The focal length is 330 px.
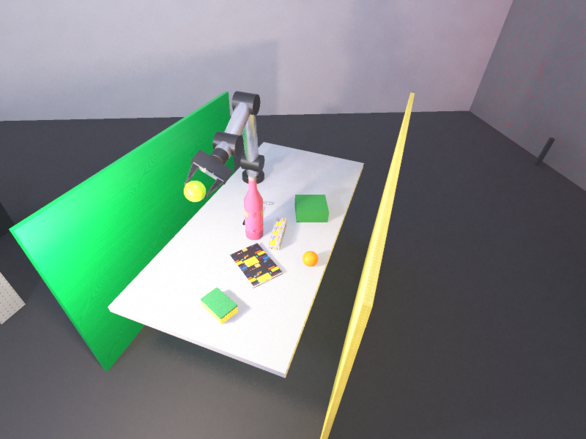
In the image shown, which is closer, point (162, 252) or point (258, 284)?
point (258, 284)

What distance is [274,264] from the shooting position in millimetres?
1278

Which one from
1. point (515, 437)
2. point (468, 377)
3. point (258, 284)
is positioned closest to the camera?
point (258, 284)

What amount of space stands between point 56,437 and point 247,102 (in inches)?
62.58

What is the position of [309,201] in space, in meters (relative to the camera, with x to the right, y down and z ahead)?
(0.076, -0.083, 1.526)

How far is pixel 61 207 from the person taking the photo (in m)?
1.112

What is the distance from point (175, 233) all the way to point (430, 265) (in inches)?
63.55

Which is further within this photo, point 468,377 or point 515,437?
point 468,377

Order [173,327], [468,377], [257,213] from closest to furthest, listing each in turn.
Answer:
[173,327] < [257,213] < [468,377]

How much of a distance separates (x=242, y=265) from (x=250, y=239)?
0.157 m

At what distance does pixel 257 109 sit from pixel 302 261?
70.3 centimetres

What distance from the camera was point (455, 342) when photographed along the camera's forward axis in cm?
175.7

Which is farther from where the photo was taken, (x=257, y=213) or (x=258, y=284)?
(x=257, y=213)

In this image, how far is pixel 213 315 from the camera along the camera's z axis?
109.5cm

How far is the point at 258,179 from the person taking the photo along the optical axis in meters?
1.704

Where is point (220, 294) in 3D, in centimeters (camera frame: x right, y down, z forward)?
(-25.0, 25.7, 113.0)

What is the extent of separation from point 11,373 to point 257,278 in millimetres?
1311

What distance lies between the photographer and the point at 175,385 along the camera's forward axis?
4.991 feet

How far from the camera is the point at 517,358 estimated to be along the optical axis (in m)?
1.707

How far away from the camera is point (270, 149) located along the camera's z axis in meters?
2.012

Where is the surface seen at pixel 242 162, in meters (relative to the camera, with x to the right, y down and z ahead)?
(-0.252, -0.289, 1.658)

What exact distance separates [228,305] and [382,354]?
98.3 centimetres

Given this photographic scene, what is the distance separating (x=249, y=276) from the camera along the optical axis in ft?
4.020
